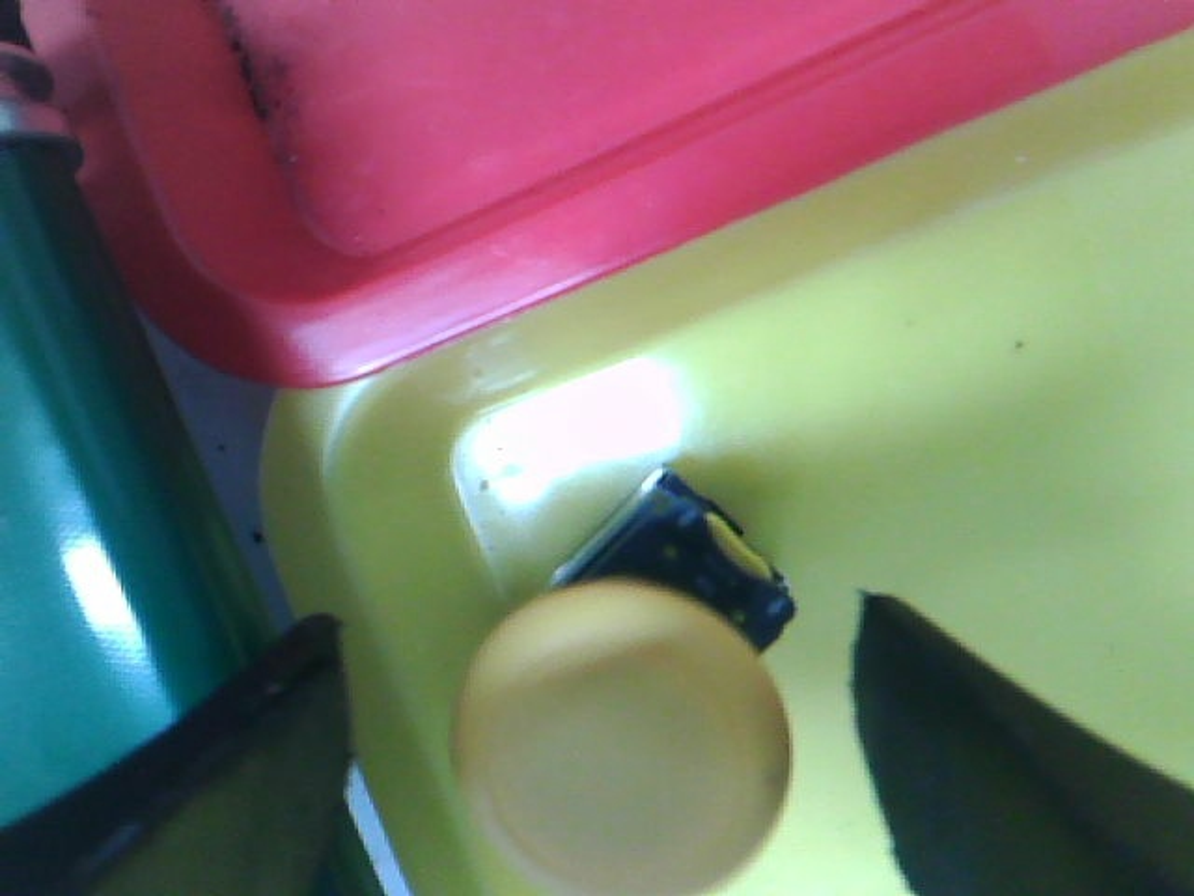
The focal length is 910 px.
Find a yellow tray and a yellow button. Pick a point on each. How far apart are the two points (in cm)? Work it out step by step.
Yellow tray: pixel (969, 374), depth ≈ 16.4 cm
Yellow button: pixel (627, 728), depth ≈ 10.0 cm
Offset in the image plane ≈ 7.6 cm
Depth offset = 16.4 − 10.0 = 6.4 cm
Straight-line distance = √(offset in the image plane² + depth offset²) = √(7.6² + 6.4²) = 9.9 cm
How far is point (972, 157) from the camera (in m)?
0.153
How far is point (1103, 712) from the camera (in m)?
0.166
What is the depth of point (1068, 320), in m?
0.161
